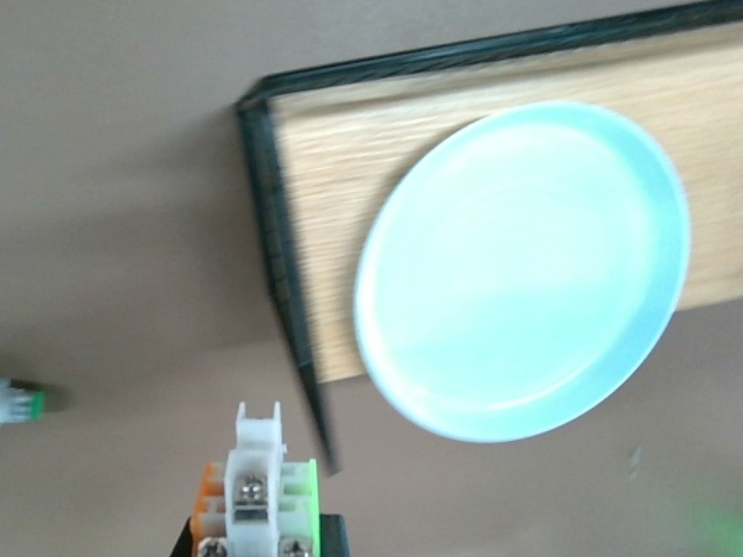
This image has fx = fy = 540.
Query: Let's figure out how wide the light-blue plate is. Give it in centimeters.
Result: 18.9 cm
